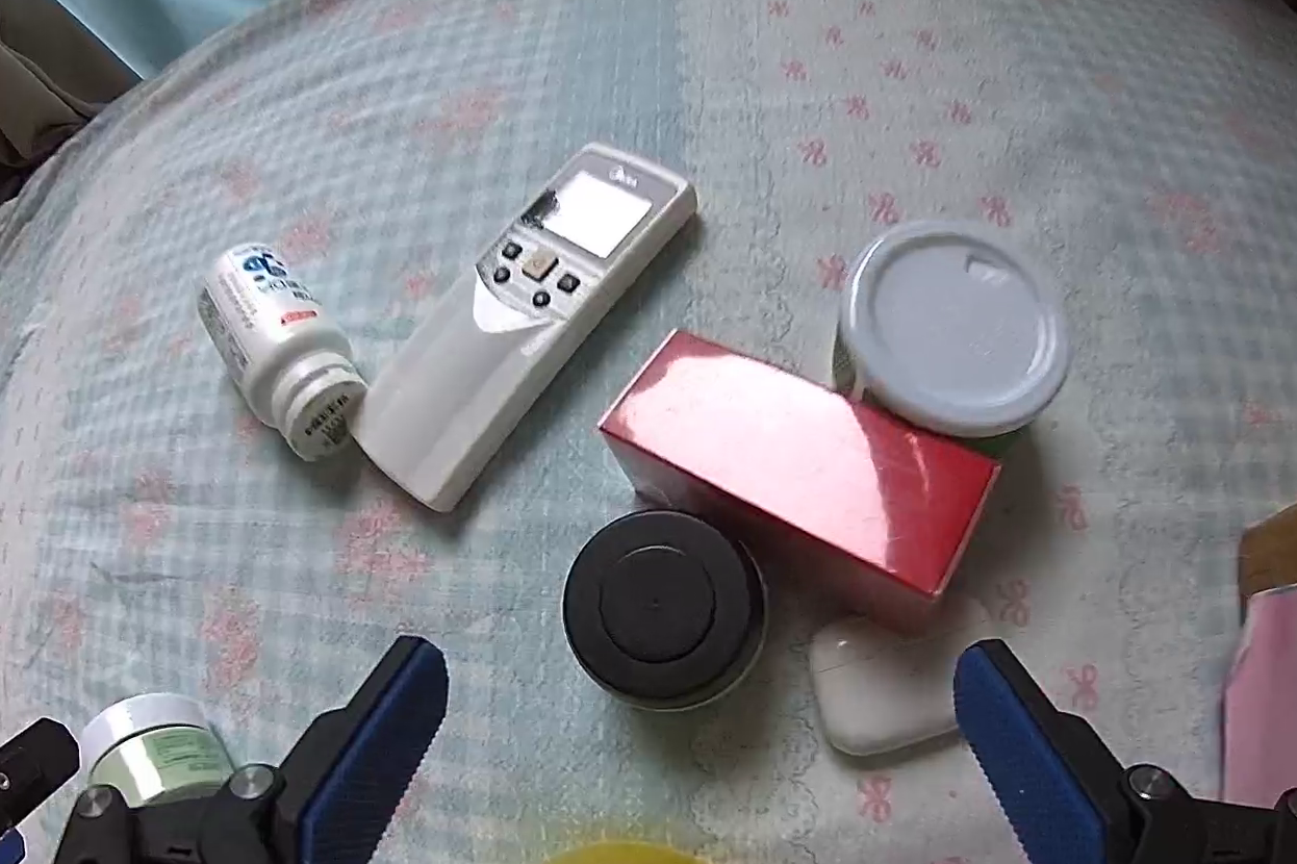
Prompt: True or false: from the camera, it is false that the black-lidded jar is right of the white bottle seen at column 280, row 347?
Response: false

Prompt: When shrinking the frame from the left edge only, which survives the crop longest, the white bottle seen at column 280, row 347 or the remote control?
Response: the remote control

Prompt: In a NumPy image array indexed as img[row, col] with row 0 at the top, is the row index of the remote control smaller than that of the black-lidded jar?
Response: yes

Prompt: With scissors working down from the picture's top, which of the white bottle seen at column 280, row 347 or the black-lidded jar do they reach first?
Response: the white bottle

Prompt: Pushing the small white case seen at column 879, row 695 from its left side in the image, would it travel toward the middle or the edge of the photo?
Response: the edge

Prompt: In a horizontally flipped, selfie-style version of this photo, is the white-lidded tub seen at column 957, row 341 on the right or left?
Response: left

